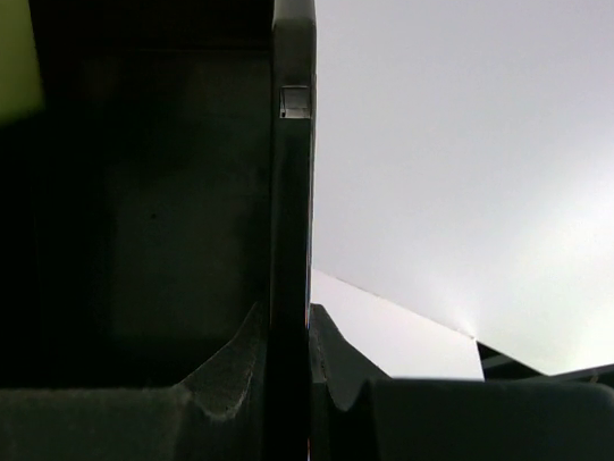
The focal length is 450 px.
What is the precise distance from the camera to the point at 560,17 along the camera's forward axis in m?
0.454

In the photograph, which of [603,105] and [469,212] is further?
[469,212]

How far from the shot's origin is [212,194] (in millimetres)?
206

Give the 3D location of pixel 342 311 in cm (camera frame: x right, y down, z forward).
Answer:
(6.5, 15.1, 83.2)

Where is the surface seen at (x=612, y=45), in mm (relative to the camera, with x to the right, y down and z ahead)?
(309, -187, 463)

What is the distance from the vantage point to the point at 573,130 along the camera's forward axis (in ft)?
1.756

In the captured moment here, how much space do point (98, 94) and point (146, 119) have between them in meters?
0.026

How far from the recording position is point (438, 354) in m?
0.856

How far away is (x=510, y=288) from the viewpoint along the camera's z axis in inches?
30.85

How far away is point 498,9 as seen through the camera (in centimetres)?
46.0

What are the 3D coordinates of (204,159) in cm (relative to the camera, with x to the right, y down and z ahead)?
(-4.7, -3.3, 20.6)

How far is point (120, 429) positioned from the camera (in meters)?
0.032

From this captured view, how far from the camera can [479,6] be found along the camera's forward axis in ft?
1.517

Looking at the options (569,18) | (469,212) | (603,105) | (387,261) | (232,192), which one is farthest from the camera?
(387,261)

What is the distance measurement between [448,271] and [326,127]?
0.353 meters

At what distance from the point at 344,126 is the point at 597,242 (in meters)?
0.407

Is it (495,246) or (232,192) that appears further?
(495,246)

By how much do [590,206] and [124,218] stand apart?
0.618m

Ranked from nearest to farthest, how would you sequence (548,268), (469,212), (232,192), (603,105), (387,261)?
(232,192) → (603,105) → (469,212) → (548,268) → (387,261)

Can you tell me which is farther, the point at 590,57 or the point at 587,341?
the point at 587,341

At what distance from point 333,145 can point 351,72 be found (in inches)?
4.58

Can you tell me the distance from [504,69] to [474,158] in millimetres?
123

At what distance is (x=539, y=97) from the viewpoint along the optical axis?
515 mm
